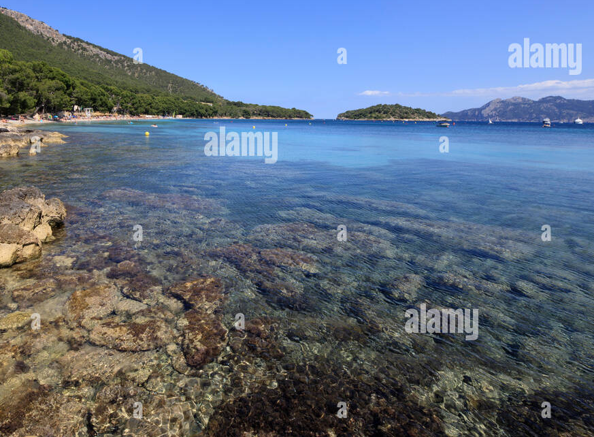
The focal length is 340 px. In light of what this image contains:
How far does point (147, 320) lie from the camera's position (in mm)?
7481

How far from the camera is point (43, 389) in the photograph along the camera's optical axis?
17.5 ft

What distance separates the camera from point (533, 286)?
11.3 meters

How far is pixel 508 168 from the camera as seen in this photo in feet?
127

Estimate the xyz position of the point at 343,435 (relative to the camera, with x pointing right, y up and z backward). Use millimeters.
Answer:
(598, -3159, -5635)

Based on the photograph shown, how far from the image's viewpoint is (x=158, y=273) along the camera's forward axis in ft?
31.5

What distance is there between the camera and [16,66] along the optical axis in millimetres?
64441

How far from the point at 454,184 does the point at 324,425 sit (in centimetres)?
2536

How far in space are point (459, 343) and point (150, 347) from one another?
21.3 ft

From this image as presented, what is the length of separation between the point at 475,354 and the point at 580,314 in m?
3.89

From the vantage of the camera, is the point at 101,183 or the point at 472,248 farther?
the point at 101,183

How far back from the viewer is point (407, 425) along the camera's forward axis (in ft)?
19.7

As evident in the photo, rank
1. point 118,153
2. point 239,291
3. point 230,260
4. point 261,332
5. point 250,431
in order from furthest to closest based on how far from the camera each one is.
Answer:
point 118,153 → point 230,260 → point 239,291 → point 261,332 → point 250,431

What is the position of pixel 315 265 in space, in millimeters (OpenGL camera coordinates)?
(466, -1434, -11258)

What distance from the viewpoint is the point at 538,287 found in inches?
442

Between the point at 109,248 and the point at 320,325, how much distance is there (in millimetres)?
7400

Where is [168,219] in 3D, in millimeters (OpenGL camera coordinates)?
(-5805, -32, -14440)

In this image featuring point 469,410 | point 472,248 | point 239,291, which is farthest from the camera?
point 472,248

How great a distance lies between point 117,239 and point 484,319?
11209 millimetres

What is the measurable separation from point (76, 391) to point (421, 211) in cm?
1715

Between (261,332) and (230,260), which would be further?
(230,260)

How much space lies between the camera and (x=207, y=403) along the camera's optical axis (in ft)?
18.9

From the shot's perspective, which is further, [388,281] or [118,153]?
[118,153]
